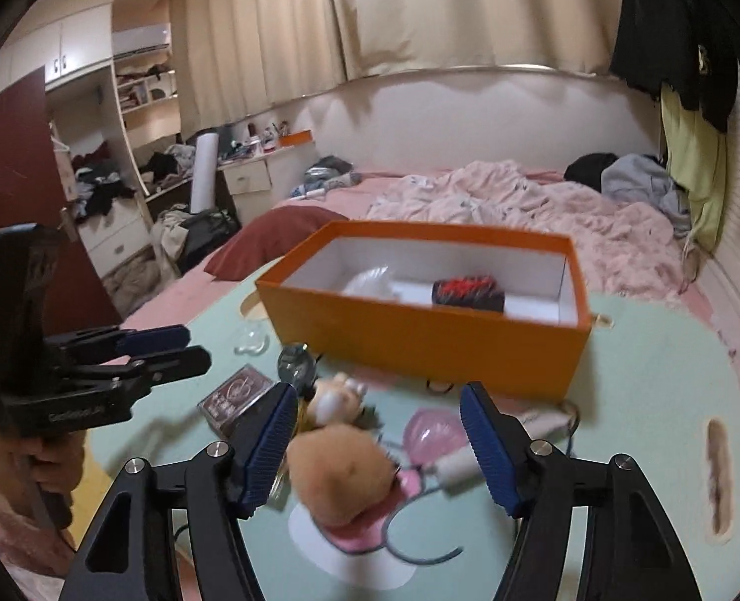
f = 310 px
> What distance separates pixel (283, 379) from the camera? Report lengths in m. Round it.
0.21 m.
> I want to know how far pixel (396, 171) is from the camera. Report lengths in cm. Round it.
155 cm.
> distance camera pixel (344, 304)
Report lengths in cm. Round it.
20 cm.
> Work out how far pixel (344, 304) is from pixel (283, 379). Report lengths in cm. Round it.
7 cm.
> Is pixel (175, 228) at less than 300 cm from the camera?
Yes.
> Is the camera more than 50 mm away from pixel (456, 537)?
Yes.
